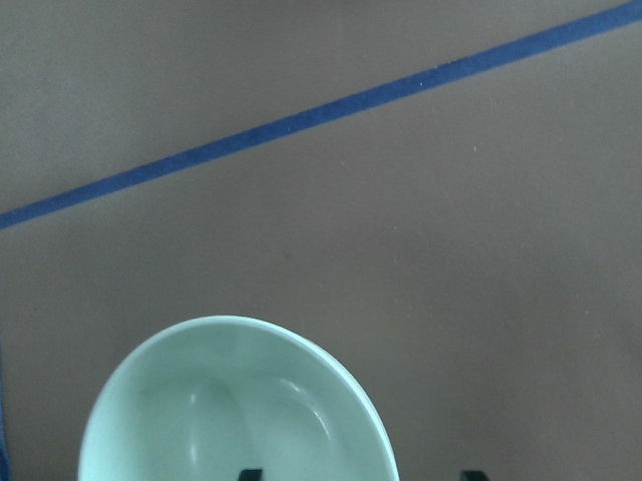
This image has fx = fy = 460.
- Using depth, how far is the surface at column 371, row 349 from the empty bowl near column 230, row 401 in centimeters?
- 7 cm
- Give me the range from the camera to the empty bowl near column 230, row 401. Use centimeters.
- 22 cm
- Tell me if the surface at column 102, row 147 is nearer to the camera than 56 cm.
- yes
